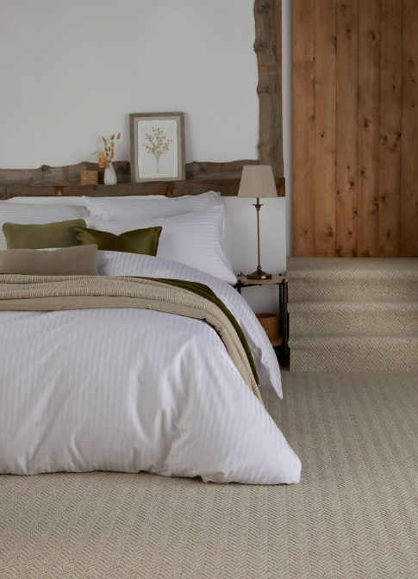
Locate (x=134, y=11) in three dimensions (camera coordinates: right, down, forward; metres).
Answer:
(-0.53, -1.95, 4.27)

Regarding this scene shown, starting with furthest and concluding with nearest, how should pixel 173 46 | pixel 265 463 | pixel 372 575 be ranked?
1. pixel 173 46
2. pixel 265 463
3. pixel 372 575

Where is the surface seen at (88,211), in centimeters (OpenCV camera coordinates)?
(-81, -52, 408)

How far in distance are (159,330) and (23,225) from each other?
5.88ft

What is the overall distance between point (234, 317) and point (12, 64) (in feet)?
8.63

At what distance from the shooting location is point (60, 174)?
4.41 metres

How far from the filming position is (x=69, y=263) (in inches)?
120

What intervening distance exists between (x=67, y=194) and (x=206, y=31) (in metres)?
1.50

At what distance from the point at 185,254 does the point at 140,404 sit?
167 cm

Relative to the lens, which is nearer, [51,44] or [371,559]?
[371,559]

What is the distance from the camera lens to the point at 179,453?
2180 mm

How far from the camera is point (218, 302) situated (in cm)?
282

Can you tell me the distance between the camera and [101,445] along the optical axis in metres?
2.21

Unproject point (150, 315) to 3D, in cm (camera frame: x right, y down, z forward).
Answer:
(-23, 10, 237)

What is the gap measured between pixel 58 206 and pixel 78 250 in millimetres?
1091

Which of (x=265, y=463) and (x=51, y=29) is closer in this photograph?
(x=265, y=463)

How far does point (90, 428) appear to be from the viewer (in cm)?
219

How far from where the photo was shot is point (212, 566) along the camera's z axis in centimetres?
174

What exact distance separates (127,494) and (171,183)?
2.61 meters

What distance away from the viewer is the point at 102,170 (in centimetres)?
441

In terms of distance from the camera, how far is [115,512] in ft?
6.66

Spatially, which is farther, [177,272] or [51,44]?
[51,44]

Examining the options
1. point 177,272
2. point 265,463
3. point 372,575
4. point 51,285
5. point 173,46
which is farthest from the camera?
point 173,46
